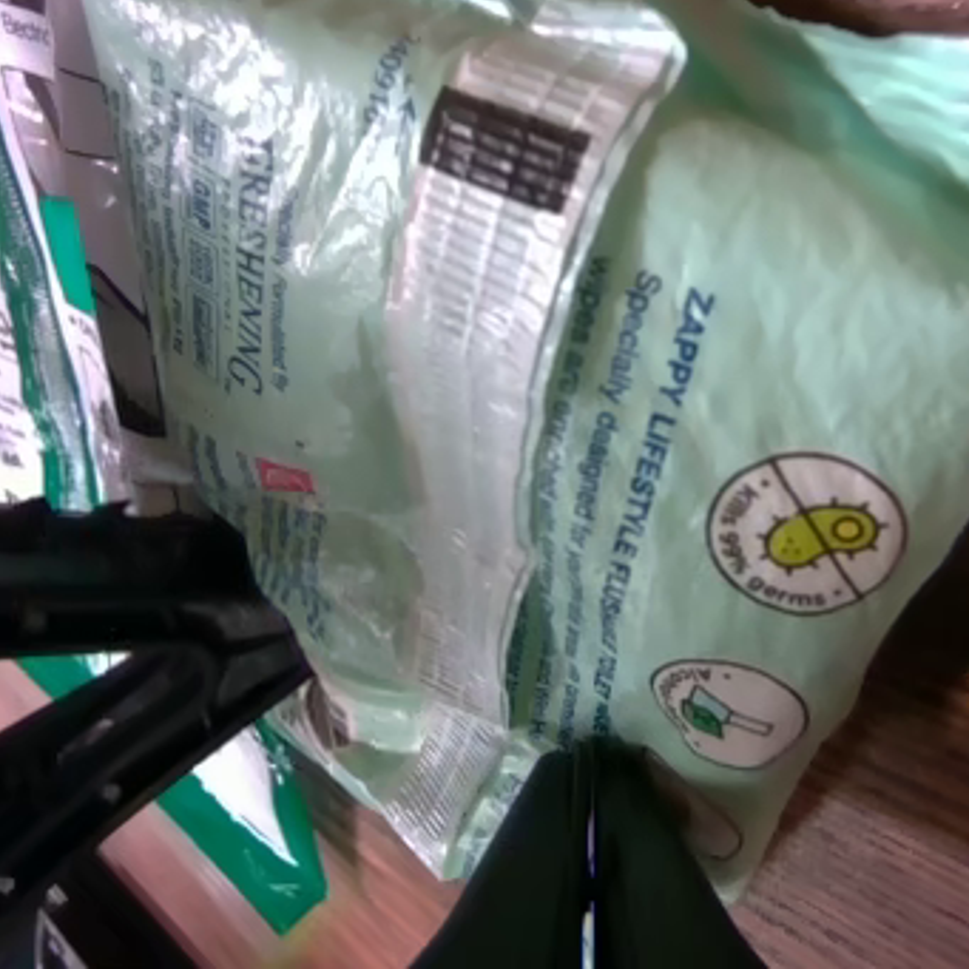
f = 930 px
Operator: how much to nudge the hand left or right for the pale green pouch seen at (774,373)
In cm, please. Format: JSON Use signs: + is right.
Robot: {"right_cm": 1.2}
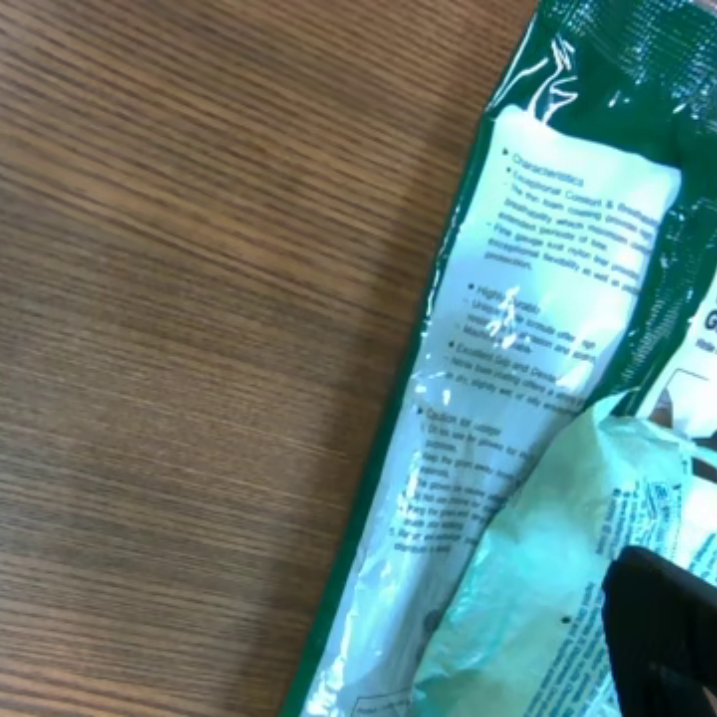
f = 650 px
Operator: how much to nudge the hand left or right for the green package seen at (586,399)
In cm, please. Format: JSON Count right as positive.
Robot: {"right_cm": 8.5}
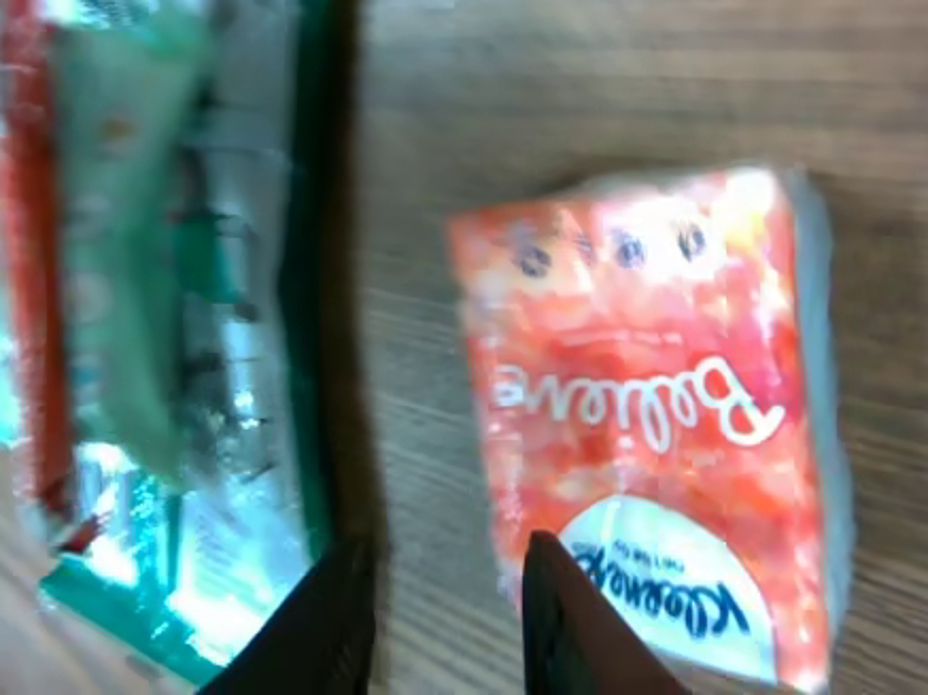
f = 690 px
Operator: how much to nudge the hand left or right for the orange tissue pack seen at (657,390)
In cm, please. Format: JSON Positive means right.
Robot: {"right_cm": 3.0}
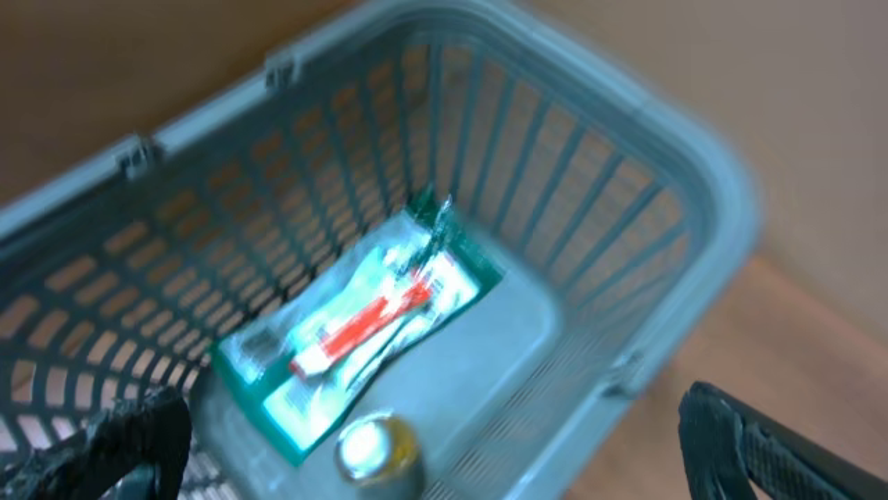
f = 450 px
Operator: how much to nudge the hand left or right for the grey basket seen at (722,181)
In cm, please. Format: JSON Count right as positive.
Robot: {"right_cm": 16.0}
